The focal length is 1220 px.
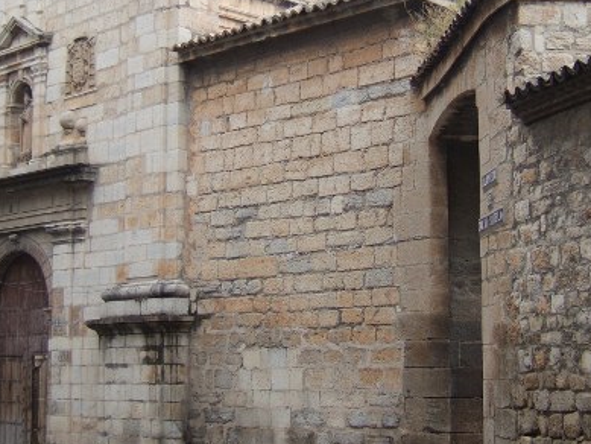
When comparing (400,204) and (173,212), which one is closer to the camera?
(400,204)

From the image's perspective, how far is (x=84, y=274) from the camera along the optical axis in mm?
19844

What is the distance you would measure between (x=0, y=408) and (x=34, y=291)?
2204 millimetres

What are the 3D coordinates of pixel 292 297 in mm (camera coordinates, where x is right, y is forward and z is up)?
(-41, 16771, -1028)

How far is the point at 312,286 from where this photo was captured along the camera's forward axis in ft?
54.2

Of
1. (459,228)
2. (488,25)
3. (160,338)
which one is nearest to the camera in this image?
(488,25)

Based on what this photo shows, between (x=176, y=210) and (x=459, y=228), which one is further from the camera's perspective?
(x=176, y=210)

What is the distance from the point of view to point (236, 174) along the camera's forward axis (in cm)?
1786

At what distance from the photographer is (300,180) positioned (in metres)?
16.9

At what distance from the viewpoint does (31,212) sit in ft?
68.9

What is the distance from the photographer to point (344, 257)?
1619cm

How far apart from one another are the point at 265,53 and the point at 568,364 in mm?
8278

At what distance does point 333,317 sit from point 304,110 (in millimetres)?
2948

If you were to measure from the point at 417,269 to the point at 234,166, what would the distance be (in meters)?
3.87

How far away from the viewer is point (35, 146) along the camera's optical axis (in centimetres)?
2129

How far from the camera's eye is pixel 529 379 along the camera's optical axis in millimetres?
11326

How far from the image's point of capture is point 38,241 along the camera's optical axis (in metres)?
20.9

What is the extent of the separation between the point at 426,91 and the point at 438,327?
2918 mm

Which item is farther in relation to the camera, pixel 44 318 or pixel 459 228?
pixel 44 318

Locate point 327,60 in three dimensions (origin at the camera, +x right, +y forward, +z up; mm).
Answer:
(440, 16821, 2229)

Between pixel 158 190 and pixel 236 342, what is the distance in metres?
2.71

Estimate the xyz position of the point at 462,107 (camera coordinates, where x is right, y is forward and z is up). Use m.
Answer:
(1.95, 14.24, 1.34)

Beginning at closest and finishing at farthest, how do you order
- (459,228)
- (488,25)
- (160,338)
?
(488,25), (459,228), (160,338)
